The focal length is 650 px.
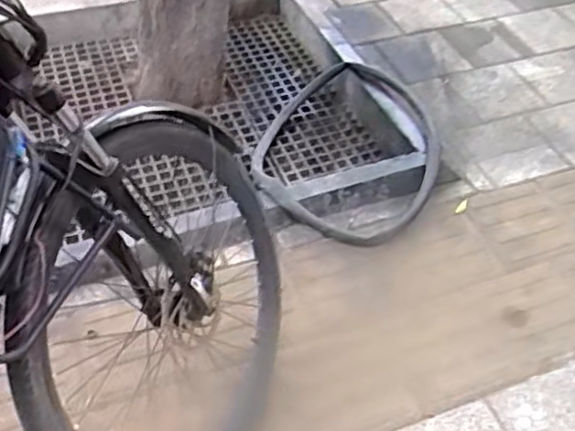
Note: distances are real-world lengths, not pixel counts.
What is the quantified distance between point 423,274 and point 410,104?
22.05 inches

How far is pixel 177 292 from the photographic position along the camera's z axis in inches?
41.68

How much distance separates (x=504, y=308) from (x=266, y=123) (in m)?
0.905

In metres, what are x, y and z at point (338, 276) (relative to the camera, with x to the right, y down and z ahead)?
(0.119, 0.144, 1.534)

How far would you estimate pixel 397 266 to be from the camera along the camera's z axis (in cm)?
154.7

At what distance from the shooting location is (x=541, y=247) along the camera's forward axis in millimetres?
1581

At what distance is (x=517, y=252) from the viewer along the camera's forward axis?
5.155 ft

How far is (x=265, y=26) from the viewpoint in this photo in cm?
233.2

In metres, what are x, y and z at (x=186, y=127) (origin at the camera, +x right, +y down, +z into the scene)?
(-0.176, -0.153, 1.136)

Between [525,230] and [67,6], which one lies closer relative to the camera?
[525,230]

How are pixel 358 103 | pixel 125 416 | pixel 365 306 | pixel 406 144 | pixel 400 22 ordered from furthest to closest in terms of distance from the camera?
pixel 400 22 > pixel 358 103 > pixel 406 144 > pixel 365 306 > pixel 125 416

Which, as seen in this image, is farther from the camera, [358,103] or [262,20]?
[262,20]

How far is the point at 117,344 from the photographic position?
139.5 cm

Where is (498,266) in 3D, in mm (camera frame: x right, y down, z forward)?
(498, 121, 1542)

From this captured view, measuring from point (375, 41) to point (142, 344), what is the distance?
135.0cm

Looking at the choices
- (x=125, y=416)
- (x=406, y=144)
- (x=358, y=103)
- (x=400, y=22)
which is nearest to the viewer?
(x=125, y=416)

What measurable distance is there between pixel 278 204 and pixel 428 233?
37.7 cm

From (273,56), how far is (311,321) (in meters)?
1.109

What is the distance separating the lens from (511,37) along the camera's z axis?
217.3 centimetres

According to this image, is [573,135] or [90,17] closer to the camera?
[573,135]

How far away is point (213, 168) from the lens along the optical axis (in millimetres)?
1168

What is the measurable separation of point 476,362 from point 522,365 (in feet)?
0.313

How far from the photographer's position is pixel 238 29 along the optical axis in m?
2.326
